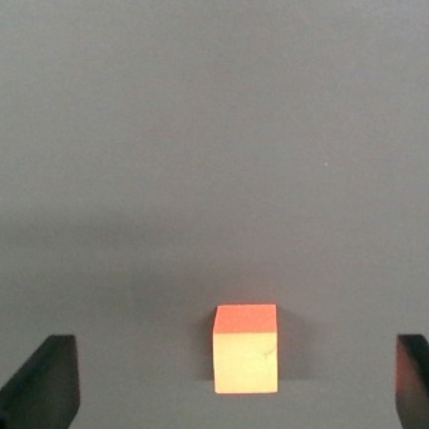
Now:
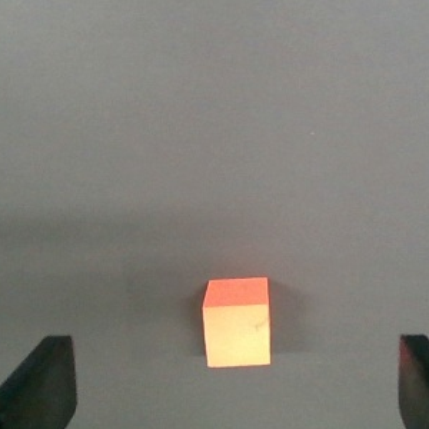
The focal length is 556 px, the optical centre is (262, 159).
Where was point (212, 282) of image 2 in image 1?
[221, 308]
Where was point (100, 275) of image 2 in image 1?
[110, 297]
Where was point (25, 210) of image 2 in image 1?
[37, 230]
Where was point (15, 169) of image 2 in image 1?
[29, 189]
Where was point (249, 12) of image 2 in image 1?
[269, 43]
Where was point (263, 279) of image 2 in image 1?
[272, 307]
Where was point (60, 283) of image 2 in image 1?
[70, 304]
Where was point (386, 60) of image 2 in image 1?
[401, 95]
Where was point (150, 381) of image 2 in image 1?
[155, 404]
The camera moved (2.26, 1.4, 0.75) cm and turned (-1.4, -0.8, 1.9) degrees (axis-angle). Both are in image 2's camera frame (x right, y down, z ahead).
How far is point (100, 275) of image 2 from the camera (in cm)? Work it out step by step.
In image 1: (110, 297)
Lens distortion: small
Corrected for the turn = (110, 297) rotated by (1.4, 0.8, -1.9) degrees = (124, 287)
Shift in x = 124 − 100 = 24 px
Pixels from centre = 124 − 262 = -138 px
Depth = (focal length × move right − pixels from centre × move ahead) ÷ shift = (556 × 2.26 − (-138) × 0.75) ÷ 24 = (1256.56 − (-103.5)) ÷ 24 = 1360.06 ÷ 24 = 56.7 cm
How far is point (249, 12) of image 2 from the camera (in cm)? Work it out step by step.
In image 1: (269, 43)
Lens distortion: small
Corrected for the turn = (269, 43) rotated by (1.4, 0.8, -1.9) degrees = (273, 28)
Shift in x = 273 − 249 = 24 px
Pixels from centre = 273 − 262 = 11 px
Depth = (focal length × move right − pixels from centre × move ahead) ÷ shift = (556 × 2.26 − 11 × 0.75) ÷ 24 = (1256.56 − 8.25) ÷ 24 = 1248.31 ÷ 24 = 52.0 cm
